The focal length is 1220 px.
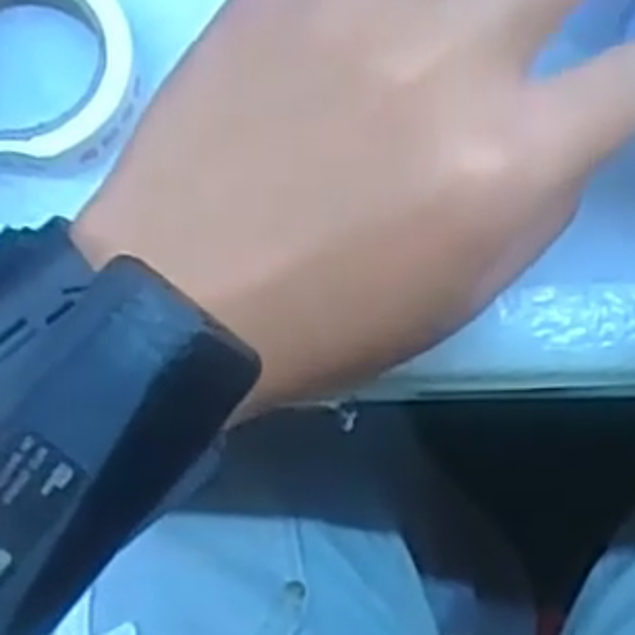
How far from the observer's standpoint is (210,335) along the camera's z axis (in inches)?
8.11

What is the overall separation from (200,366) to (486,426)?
1.907 ft

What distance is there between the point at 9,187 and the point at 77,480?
0.137m

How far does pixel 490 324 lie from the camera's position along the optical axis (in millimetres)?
308

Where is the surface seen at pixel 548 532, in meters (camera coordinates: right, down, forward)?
(0.151, 0.141, 0.786)

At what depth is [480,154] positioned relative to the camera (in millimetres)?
234

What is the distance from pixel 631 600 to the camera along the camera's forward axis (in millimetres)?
533

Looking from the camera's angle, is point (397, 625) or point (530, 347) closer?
point (530, 347)

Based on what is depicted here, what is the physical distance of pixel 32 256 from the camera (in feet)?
0.828

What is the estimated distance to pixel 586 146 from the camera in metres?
0.243

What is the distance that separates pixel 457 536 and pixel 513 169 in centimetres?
52.5

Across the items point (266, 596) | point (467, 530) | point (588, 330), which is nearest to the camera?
point (588, 330)

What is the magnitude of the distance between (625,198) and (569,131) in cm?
7.7

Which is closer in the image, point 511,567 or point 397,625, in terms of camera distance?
point 397,625

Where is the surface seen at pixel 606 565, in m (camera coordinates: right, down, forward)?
(0.138, 0.119, 0.572)

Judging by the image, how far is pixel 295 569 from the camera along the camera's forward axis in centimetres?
48.1

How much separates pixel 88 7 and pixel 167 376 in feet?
0.494

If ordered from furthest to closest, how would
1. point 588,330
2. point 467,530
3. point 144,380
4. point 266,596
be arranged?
point 467,530, point 266,596, point 588,330, point 144,380

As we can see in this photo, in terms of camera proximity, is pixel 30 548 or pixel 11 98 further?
pixel 11 98

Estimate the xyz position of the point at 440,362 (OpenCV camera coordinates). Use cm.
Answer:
(3.2, 1.1, 30.9)

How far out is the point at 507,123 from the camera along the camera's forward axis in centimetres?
23.5

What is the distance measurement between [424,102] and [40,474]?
97 millimetres

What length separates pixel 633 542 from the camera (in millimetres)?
572
